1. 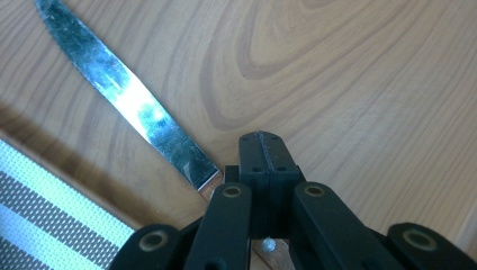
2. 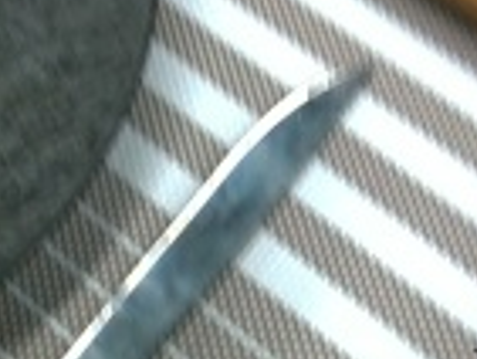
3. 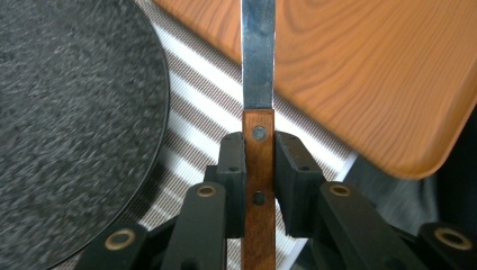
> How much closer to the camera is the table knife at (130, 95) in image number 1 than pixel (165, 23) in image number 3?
2.9 inches
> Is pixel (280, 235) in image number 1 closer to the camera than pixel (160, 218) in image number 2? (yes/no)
yes
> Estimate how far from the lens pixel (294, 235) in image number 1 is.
2.9 inches
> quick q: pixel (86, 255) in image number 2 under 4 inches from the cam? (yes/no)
no
